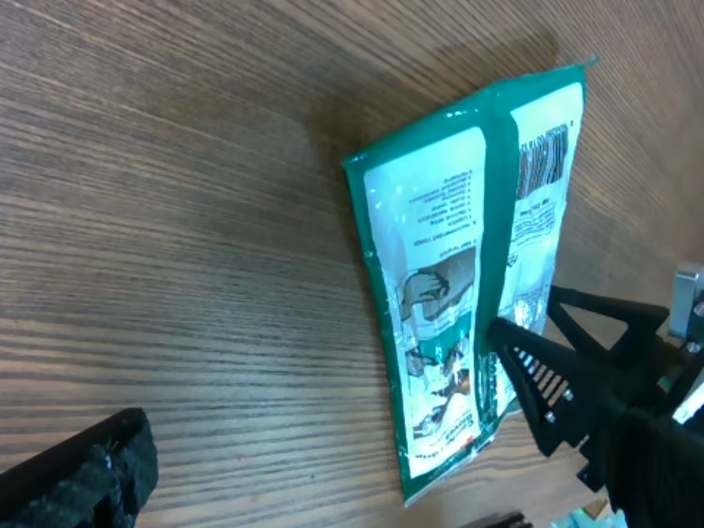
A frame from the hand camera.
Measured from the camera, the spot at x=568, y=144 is 23.4 centimeters away.
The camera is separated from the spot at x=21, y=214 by 14.2 centimeters.
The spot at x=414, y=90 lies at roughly 19.3 centimeters from the camera.
